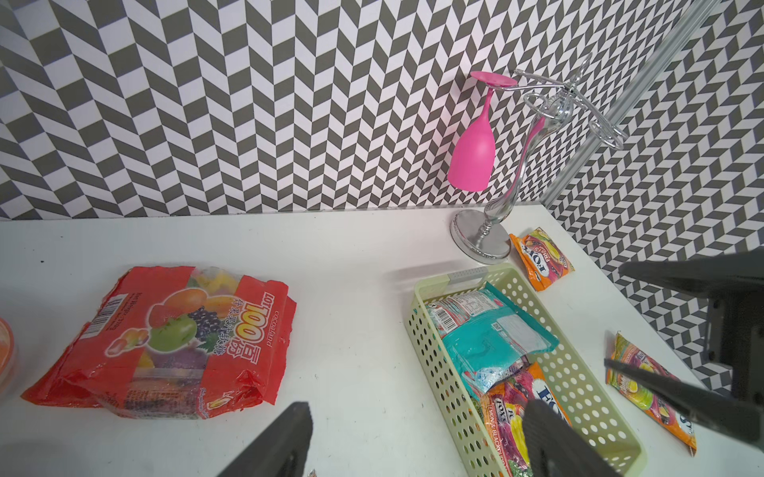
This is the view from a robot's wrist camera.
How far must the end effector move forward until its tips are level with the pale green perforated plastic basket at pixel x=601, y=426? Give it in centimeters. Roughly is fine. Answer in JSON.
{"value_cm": 17}

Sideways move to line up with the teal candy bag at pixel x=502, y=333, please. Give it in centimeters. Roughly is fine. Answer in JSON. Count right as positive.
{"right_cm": 15}

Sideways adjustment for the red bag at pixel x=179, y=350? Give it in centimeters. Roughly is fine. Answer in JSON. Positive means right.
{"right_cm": -22}

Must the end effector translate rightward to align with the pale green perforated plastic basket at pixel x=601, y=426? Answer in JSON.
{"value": true}

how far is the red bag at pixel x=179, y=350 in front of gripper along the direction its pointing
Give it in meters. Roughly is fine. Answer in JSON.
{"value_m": 0.13}

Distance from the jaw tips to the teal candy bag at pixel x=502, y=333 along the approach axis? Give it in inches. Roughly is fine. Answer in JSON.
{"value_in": 9}

